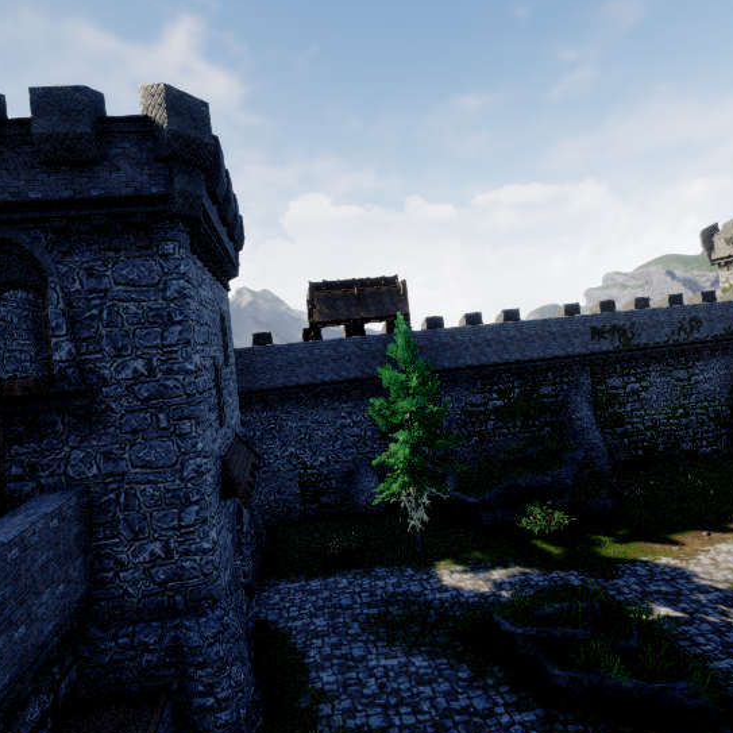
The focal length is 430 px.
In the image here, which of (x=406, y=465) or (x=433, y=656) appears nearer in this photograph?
(x=433, y=656)

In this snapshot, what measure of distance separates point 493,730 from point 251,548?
1211 centimetres

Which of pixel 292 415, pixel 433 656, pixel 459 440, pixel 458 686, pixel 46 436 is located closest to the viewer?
pixel 46 436

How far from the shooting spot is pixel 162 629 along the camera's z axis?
11453 mm

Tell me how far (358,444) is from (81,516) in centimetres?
1758

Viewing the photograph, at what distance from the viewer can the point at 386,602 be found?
16872 mm

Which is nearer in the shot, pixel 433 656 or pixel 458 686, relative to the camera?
pixel 458 686

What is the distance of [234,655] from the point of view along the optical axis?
459 inches

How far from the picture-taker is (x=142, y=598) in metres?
11.7

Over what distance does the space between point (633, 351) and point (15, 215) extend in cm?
3354

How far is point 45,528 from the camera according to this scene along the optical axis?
364 inches

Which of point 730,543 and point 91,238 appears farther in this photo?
point 730,543

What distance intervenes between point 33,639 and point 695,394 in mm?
37571

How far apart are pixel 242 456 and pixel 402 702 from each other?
9445 mm

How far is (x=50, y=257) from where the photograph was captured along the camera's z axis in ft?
35.5

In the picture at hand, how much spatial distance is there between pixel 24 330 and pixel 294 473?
15.7 metres

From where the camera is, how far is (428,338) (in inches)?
1072

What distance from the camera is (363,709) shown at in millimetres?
11947

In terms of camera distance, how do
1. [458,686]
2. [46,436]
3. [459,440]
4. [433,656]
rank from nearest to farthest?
[46,436] < [458,686] < [433,656] < [459,440]

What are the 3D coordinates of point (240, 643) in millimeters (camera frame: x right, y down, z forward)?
(-3459, 7495, 12055)

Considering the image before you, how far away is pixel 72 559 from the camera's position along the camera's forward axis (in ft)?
33.8

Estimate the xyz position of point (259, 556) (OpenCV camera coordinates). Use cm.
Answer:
(-518, 906, 2103)

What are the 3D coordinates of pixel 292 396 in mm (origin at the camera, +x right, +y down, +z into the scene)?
(-4584, 1735, 26206)
